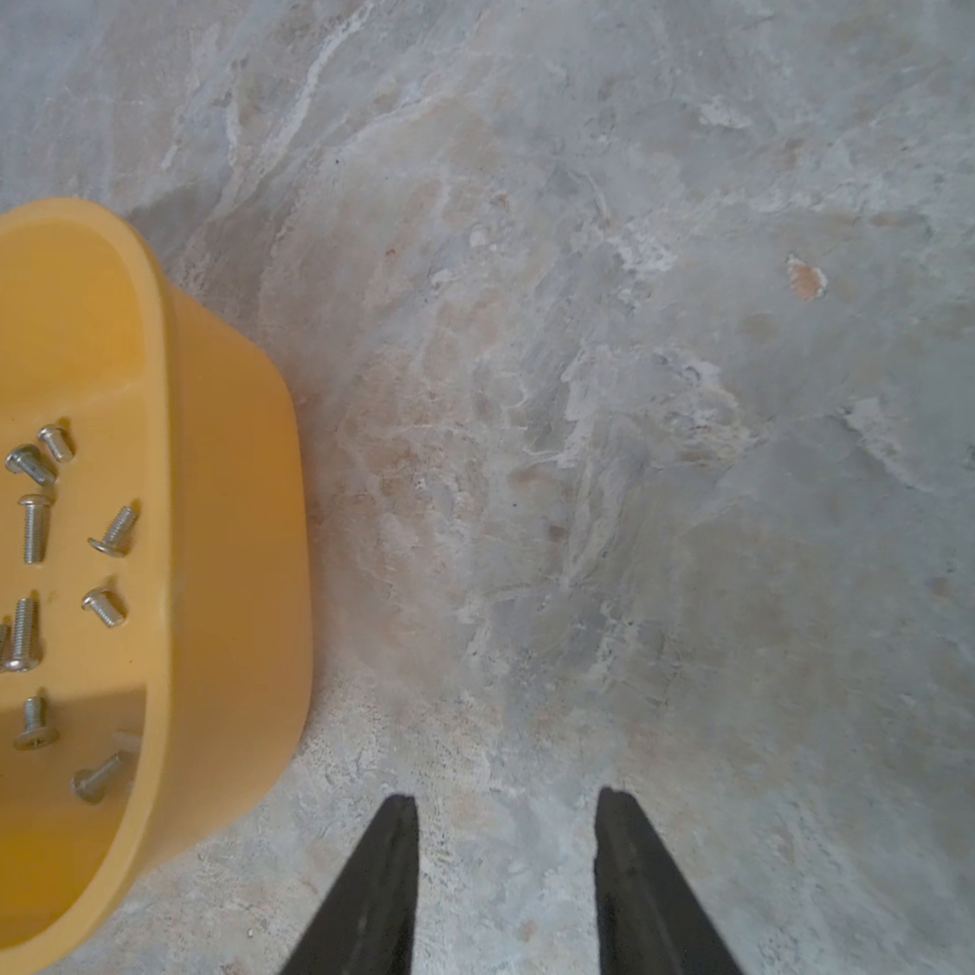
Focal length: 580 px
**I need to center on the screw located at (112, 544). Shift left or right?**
Hmm, left.

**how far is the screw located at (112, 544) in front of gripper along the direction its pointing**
11.1cm forward.

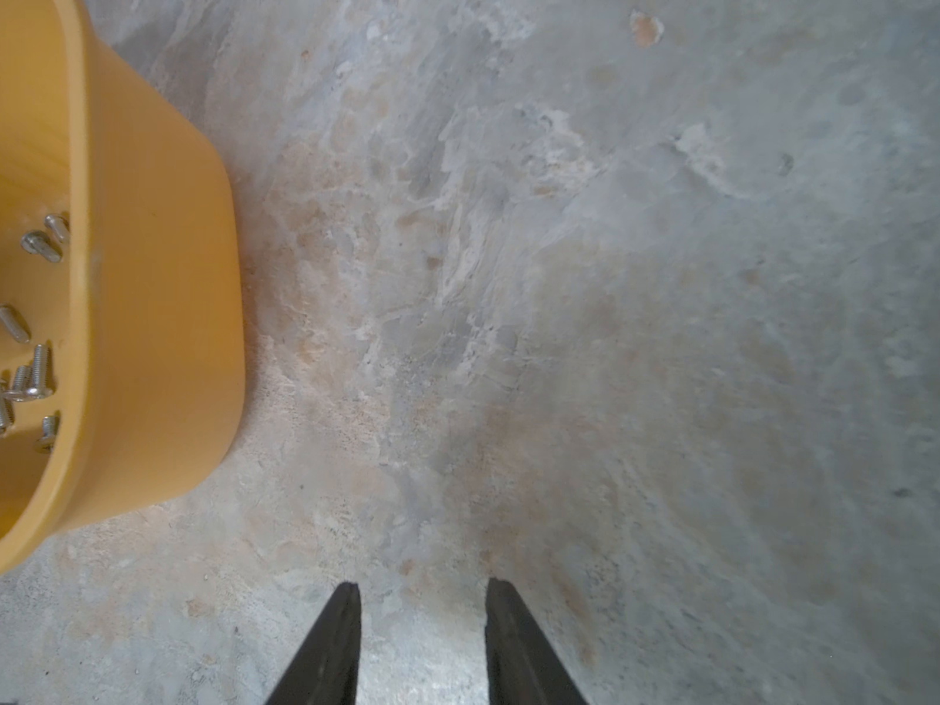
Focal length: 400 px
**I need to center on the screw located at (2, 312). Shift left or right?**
Hmm, left.

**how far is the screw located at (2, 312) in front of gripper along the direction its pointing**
13.5cm forward.

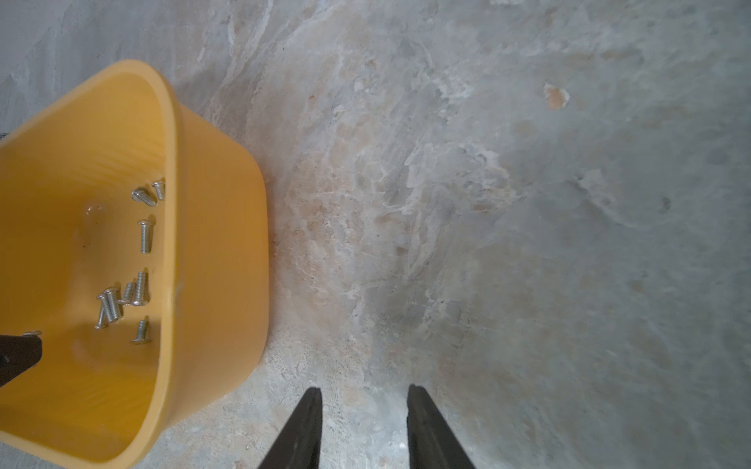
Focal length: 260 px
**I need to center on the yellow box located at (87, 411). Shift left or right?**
Hmm, left.

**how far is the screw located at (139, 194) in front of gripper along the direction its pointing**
13.6cm forward.

